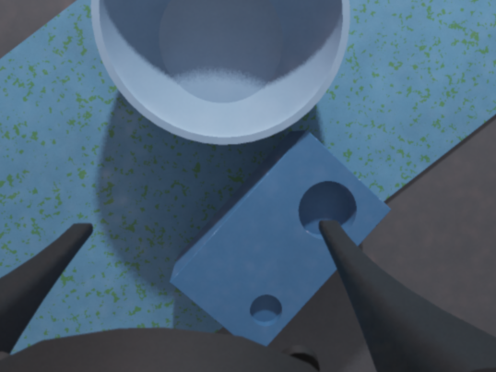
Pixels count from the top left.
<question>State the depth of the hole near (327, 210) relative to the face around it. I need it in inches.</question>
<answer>~0.5 inches</answer>
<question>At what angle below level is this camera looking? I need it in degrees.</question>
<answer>~82 degrees</answer>
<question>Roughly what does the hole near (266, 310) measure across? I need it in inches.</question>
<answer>~0.8 inches</answer>
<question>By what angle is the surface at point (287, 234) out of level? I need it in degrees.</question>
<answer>~0 degrees</answer>
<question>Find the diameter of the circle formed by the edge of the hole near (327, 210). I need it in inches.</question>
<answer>~1.4 inches</answer>
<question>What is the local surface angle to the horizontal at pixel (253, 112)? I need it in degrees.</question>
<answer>~59 degrees</answer>
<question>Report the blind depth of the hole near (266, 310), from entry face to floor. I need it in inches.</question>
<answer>~0.2 inches</answer>
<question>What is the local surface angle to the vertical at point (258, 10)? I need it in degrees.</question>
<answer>~90 degrees</answer>
